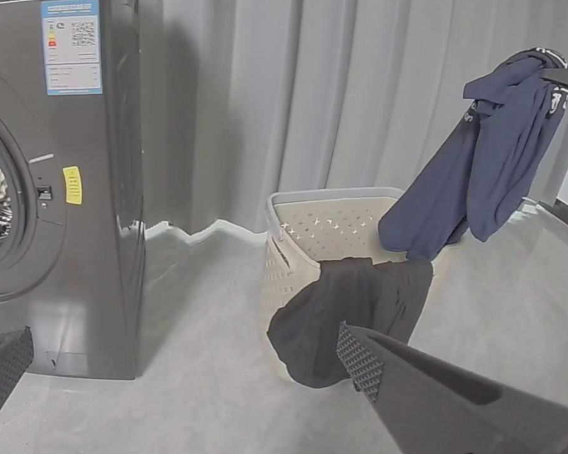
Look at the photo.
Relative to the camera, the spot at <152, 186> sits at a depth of 0.970 meters.
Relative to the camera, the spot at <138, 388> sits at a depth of 0.629 meters.
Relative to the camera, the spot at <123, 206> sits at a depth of 0.449 meters.
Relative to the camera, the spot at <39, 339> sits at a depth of 0.492 meters.
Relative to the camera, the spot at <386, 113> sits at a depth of 1.112 meters.
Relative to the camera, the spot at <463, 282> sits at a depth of 1.157 meters.
